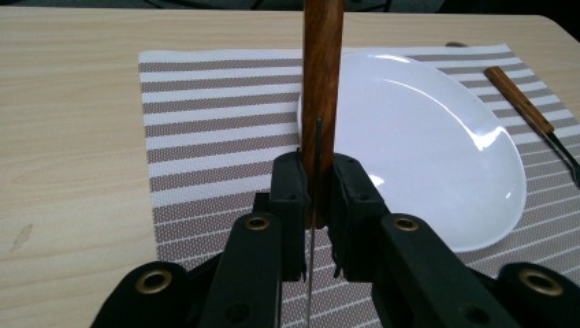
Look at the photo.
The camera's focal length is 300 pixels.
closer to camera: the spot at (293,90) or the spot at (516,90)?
It's the spot at (293,90).
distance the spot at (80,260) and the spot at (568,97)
Best guess: 20.4 inches.
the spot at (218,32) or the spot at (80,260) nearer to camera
That's the spot at (80,260).
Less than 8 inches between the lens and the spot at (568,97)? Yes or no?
No
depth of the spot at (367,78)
That's 11.3 inches.
